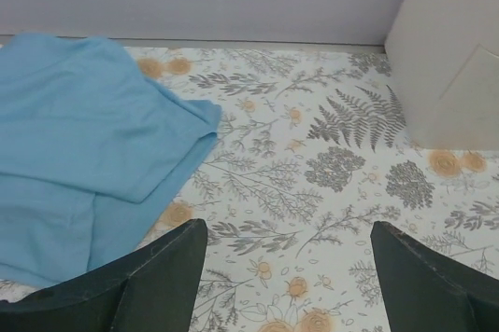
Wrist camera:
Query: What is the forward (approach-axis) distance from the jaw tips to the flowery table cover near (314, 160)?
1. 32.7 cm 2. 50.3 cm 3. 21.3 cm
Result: 3.
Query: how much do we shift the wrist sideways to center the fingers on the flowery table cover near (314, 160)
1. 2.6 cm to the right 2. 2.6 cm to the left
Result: 1.
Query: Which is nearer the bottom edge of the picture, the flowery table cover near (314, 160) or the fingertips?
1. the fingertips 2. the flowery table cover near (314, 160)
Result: 1.
